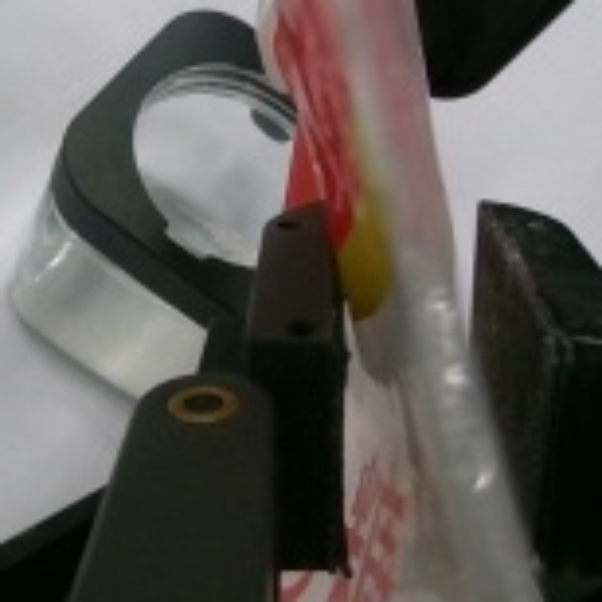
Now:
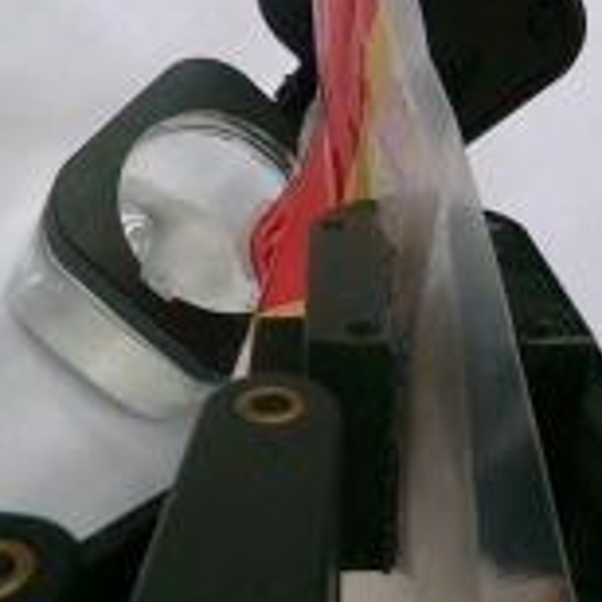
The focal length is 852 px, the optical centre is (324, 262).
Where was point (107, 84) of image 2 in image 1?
[91, 76]
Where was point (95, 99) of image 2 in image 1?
[81, 92]
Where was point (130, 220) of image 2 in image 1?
[149, 179]
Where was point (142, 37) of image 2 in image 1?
[123, 27]
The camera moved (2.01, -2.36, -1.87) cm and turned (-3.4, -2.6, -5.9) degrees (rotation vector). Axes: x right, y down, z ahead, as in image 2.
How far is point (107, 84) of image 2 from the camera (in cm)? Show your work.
Match in image 1: (91, 76)
Lens distortion: small
With the camera's turn undone = (91, 76) rotated by (3.4, 2.6, 5.9) degrees = (152, 3)
Parallax in y = 3 - 84 = -81 px
Pixels from centre = 3 - 262 = -259 px
Depth = (focal length · move down - pixels from centre · move ahead) / parallax = (852 · (-2.36) - (-259) · (-1.87)) / (-81) = (-2010.72 - 484.33) / (-81) = -2495.05 / (-81) = 30.8 cm
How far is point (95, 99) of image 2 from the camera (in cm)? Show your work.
Match in image 1: (81, 92)
Lens distortion: small
With the camera's turn undone = (81, 92) rotated by (3.4, 2.6, 5.9) degrees = (140, 19)
Parallax in y = 19 - 99 = -80 px
Pixels from centre = 19 - 262 = -243 px
Depth = (focal length · move down - pixels from centre · move ahead) / parallax = (852 · (-2.36) - (-243) · (-1.87)) / (-80) = (-2010.72 - 454.41) / (-80) = -2465.13 / (-80) = 30.8 cm
